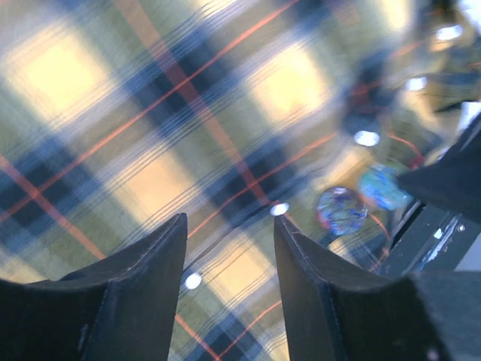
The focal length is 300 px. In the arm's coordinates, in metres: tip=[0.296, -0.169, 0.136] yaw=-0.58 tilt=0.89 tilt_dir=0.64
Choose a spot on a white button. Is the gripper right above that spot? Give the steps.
White button: at (279, 208)
Spot straight below the gripper: (183, 199)
Offset right in the picture: about 0.089 m
Offset up in the picture: about -0.011 m
Picture right, in the arm's axes = (cos(yaw), sin(yaw)) = (cos(-0.58), sin(-0.58)) = (0.836, -0.548)
Picture up, in the arm's axes = (-sin(yaw), cos(yaw)) = (0.548, 0.836)
Move = offset right * picture right + offset up * picture up = 0.089 * (0.836, -0.548) + (-0.011) * (0.548, 0.836) = (0.068, -0.058) m
New position = tip + move = (0.296, -0.169) + (0.068, -0.058) = (0.364, -0.227) m
Length of the move = sqrt(0.068^2 + (-0.058)^2) = 0.089 m
Lined up (within 0.02 m)? 0.089 >= 0.02, so no
